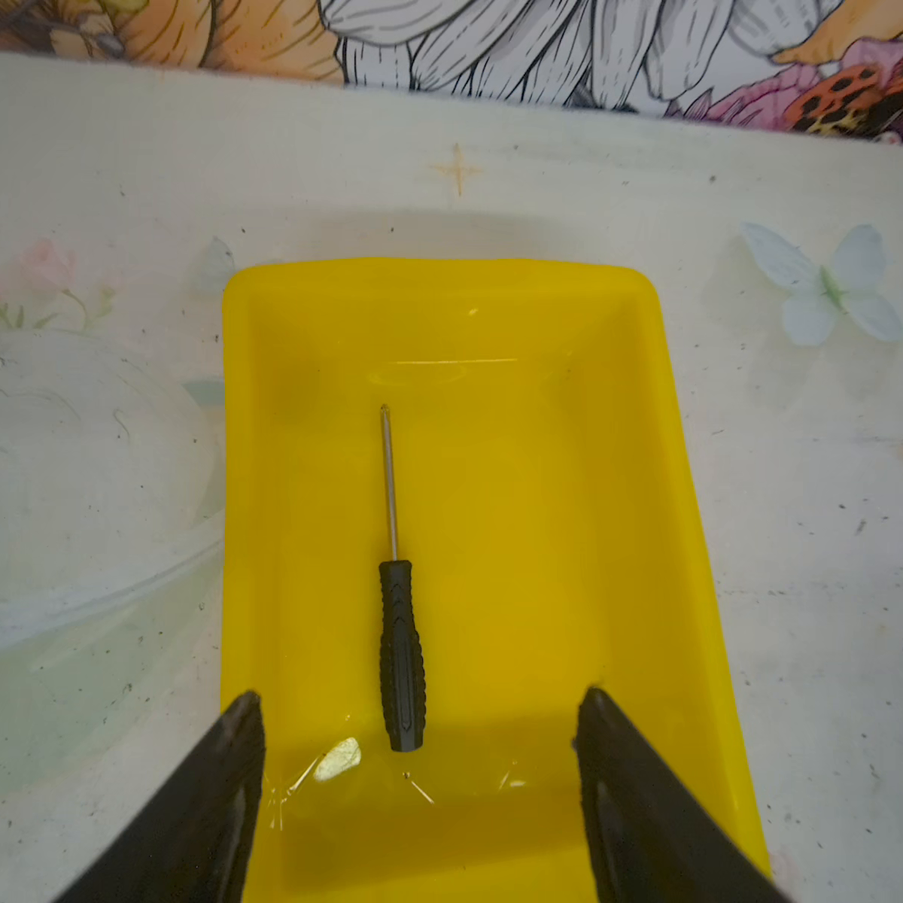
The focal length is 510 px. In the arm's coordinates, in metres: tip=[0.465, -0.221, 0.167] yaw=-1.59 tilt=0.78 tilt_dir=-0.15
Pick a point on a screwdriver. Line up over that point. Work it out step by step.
Screwdriver: pixel (404, 679)
Spot straight below the gripper: (380, 659)
Gap right in the image ≈ 0.010 m
Gap up in the image ≈ -0.007 m
Image right, in the arm's axes = (cos(yaw), sin(yaw)) = (cos(-1.59), sin(-1.59)) = (-0.019, -1.000)
Image up, in the arm's axes = (-sin(yaw), cos(yaw)) = (1.000, -0.019)
Move = gap right · image right + gap up · image up = 0.010 · (-0.019, -1.000) + (-0.007) · (1.000, -0.019) = (-0.007, -0.010) m
New position = tip + move = (0.465, -0.221) + (-0.007, -0.010) = (0.458, -0.231) m
Distance to move = √((-0.007)² + (-0.010)²) = 0.012 m
Lined up before the move (within 0.02 m)? 0.012 < 0.02, so yes
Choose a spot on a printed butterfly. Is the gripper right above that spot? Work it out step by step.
Printed butterfly: pixel (830, 290)
Spot straight below the gripper: (380, 659)
Gap right in the image ≈ 0.289 m
Gap up in the image ≈ 0.204 m
Image right, in the arm's axes = (cos(yaw), sin(yaw)) = (cos(-1.59), sin(-1.59)) = (-0.019, -1.000)
Image up, in the arm's axes = (-sin(yaw), cos(yaw)) = (1.000, -0.019)
Move = gap right · image right + gap up · image up = 0.289 · (-0.019, -1.000) + 0.204 · (1.000, -0.019) = (0.199, -0.293) m
New position = tip + move = (0.465, -0.221) + (0.199, -0.293) = (0.664, -0.514) m
Distance to move = √(0.199² + (-0.293)²) = 0.354 m
Lined up (within 0.02 m)? 0.354 ≥ 0.02, so no
